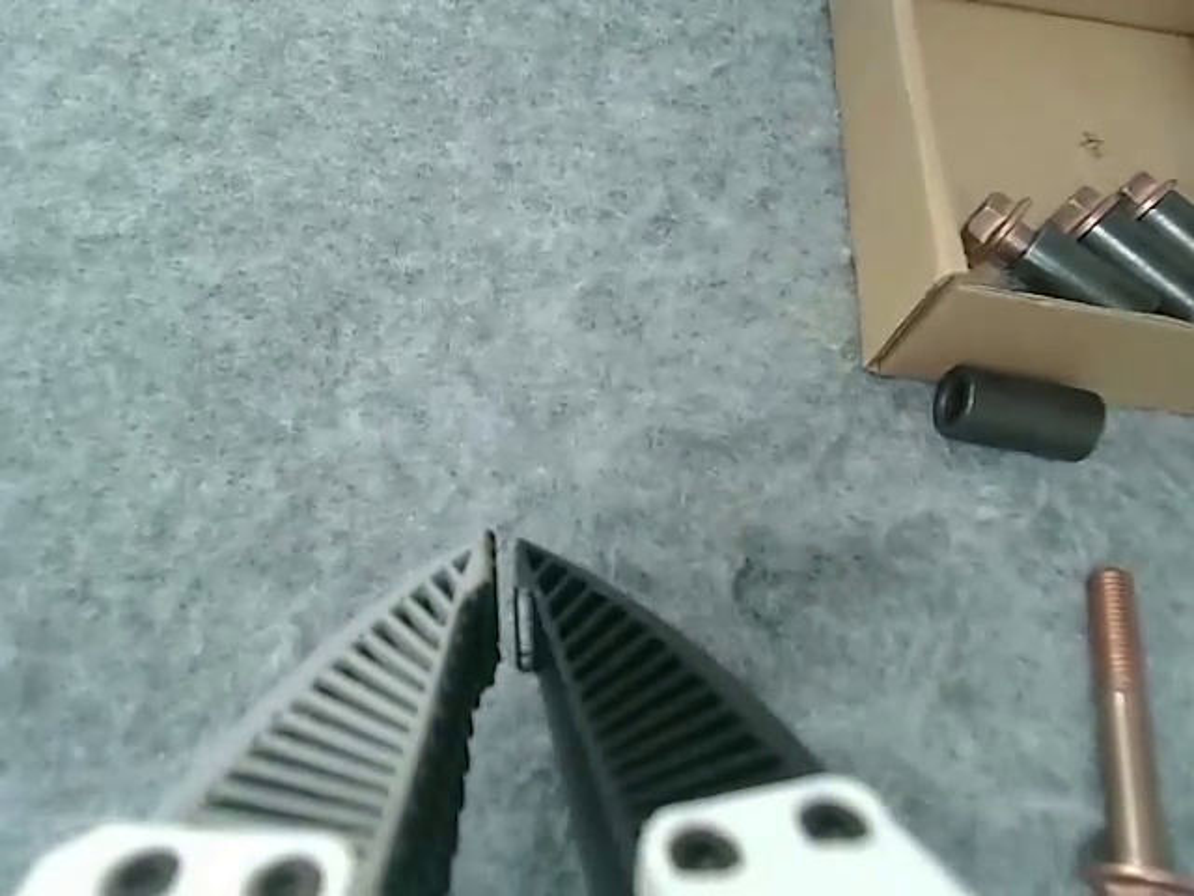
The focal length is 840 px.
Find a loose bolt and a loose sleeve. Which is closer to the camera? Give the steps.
Loose bolt: pixel (1120, 710), depth ≈ 16.8 cm
Loose sleeve: pixel (1015, 413), depth ≈ 19.1 cm
Comparison: 16.8 < 19.1
Closer to the camera: loose bolt
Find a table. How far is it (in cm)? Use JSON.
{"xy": [280, 223], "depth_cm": 20.6}
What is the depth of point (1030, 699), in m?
0.172
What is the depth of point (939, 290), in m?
0.177
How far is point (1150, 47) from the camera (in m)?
0.265
